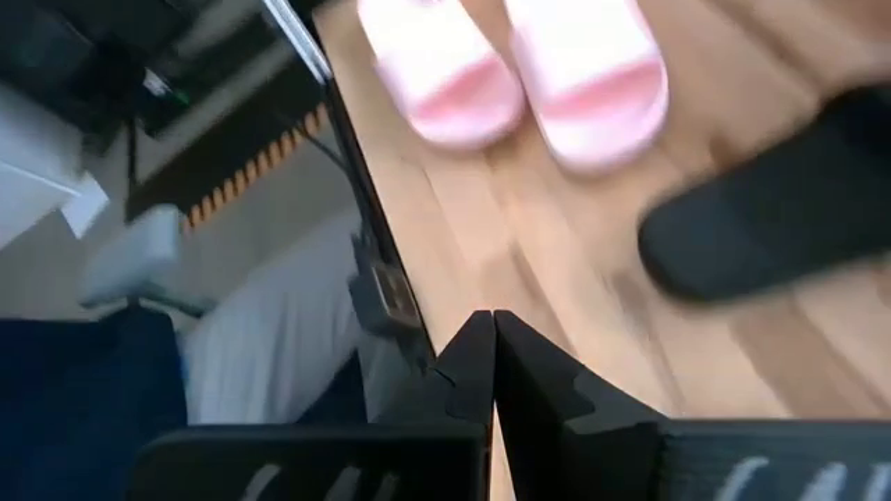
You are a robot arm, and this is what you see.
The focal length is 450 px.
<question>fingertips to the pink slide at pixel <450, 81>, forward component along the gripper's axis only in mm?</question>
<answer>309</answer>
<question>left/right distance from the fingertips to the pink strap at pixel <579, 46>
I need it in mm.</question>
<answer>right by 77</answer>
<question>If I wanted my jaws lined up with the pink slide at pixel <450, 81>, how far would I slide sideways in mm?</question>
<answer>left by 15</answer>
<question>Forward gap along the gripper's axis between gripper tips and the pink strap at pixel <579, 46> in mm?</question>
<answer>255</answer>
